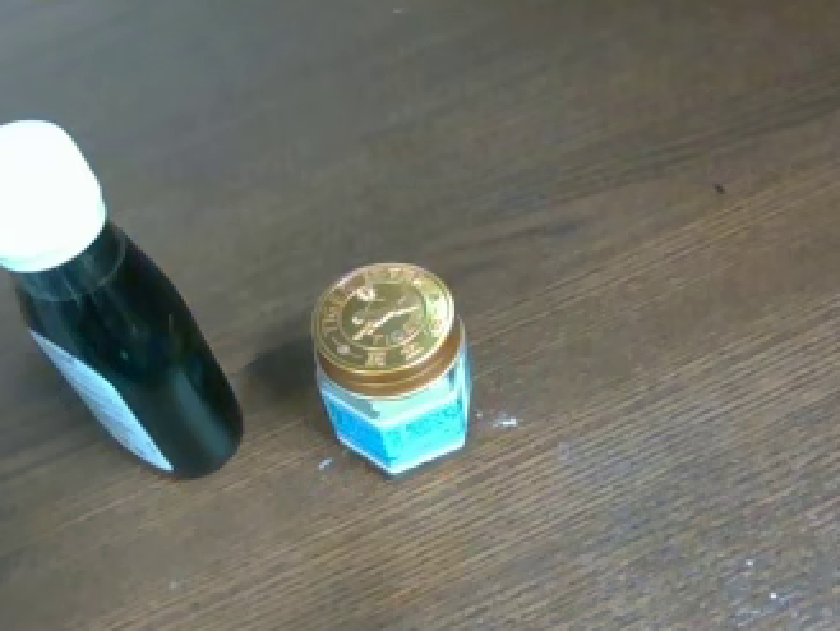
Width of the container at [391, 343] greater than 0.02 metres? Yes.
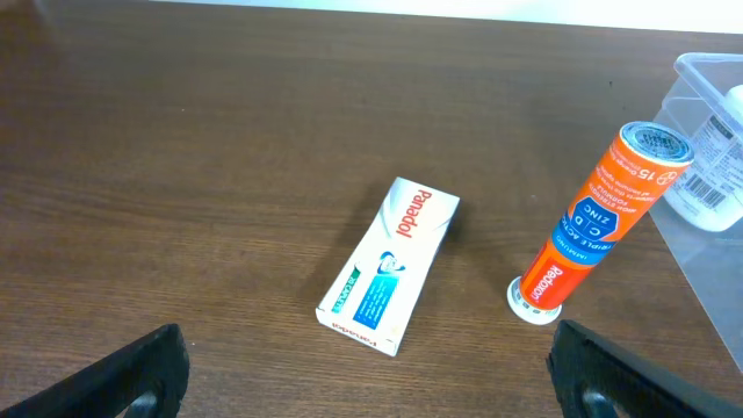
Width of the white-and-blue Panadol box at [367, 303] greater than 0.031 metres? Yes.
